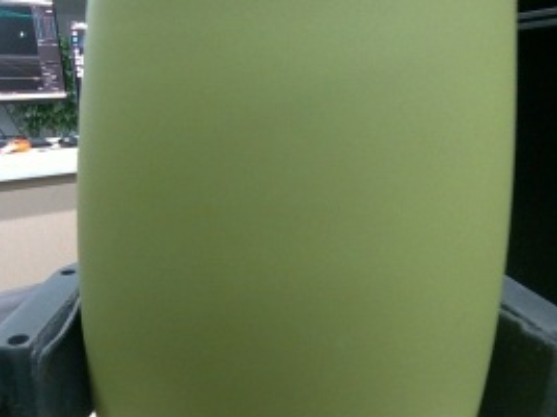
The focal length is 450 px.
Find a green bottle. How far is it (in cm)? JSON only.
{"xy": [293, 259], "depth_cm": 5.4}
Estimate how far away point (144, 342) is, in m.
0.063
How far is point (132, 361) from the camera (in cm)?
6.6
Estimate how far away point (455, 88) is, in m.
0.052
